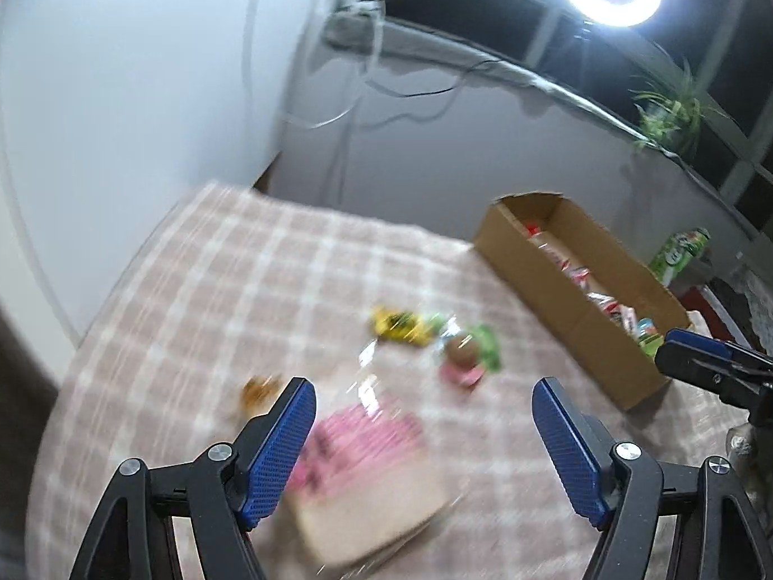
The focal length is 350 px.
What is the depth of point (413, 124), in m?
0.655
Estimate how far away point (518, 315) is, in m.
0.328
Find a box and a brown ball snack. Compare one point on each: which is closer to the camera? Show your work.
Box: pixel (597, 343), depth ≈ 28.5 cm
Brown ball snack: pixel (463, 351), depth ≈ 25.5 cm
Depths: 25.5 < 28.5
Answer: brown ball snack
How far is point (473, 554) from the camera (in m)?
0.158
